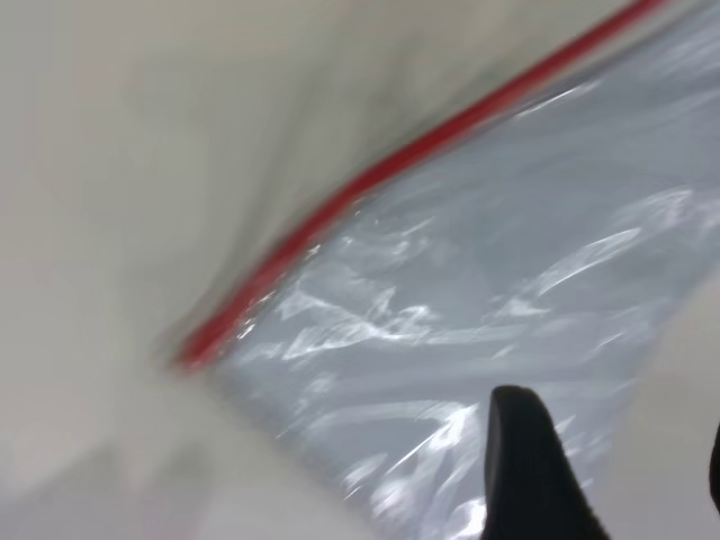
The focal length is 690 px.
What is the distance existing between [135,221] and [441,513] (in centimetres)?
19.6

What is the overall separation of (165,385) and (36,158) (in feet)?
0.330

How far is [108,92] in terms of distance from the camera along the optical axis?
0.281 m

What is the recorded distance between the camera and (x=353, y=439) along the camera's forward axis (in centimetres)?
31.3

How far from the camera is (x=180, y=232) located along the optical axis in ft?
0.957

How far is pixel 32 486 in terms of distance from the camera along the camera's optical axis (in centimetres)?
24.8

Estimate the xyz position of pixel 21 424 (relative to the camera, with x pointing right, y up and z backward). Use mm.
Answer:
(-124, -53, -251)

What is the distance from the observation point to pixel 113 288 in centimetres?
27.4

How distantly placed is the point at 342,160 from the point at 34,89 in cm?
13.5

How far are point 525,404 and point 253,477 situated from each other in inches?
7.89

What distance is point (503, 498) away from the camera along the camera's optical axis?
89mm

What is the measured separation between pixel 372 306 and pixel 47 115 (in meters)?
0.157

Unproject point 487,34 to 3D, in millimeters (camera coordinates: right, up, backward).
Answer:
(68, 138, -391)

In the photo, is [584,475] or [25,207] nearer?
[25,207]

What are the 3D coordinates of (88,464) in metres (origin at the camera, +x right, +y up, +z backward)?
(-0.104, -0.070, -0.260)

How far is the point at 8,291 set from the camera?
256mm

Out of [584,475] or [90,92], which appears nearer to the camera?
[90,92]

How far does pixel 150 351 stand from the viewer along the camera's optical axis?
0.915 ft

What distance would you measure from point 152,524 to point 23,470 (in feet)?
0.168

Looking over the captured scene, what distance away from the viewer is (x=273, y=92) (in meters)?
0.320
